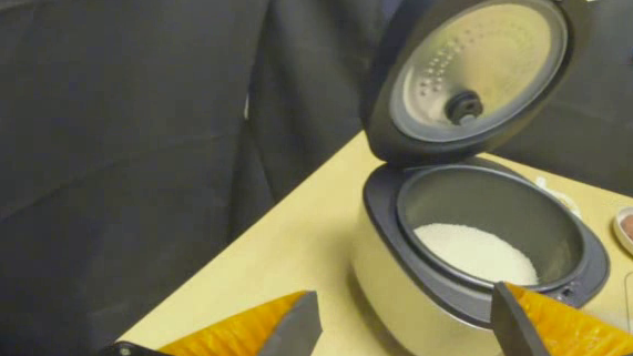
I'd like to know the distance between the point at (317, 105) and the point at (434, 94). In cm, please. 63.1 cm
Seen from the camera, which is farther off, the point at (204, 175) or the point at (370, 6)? the point at (204, 175)
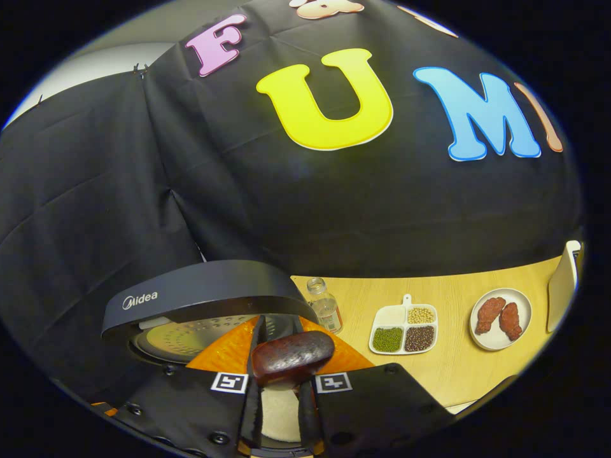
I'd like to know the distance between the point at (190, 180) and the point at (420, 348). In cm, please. 94.1 cm
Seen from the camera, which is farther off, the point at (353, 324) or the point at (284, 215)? the point at (284, 215)
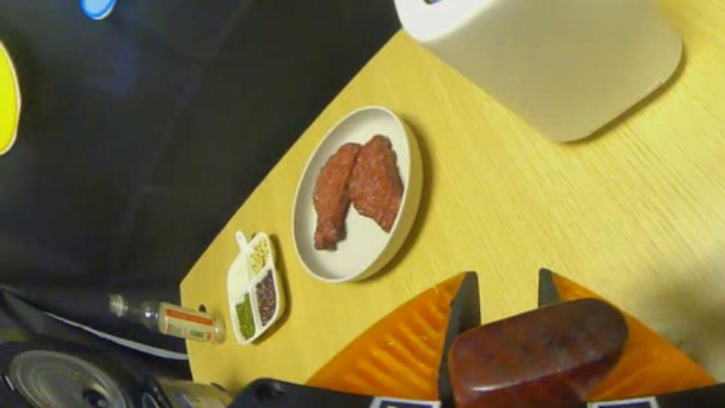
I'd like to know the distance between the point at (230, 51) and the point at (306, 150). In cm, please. 20.6 cm
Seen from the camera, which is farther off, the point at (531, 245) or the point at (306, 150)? the point at (306, 150)
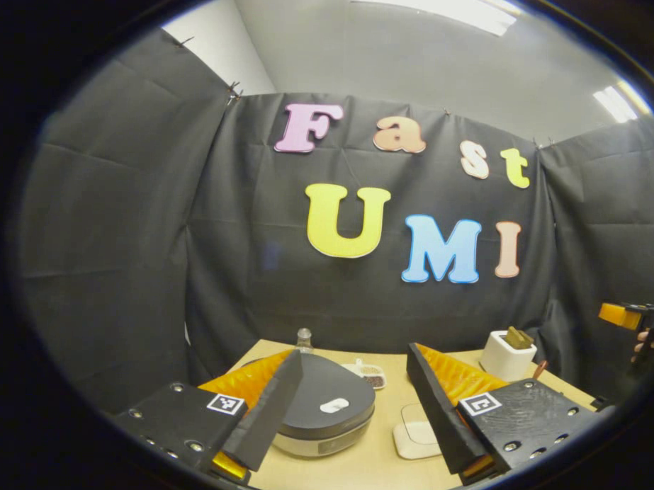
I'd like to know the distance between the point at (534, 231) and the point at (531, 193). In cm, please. 25.8 cm
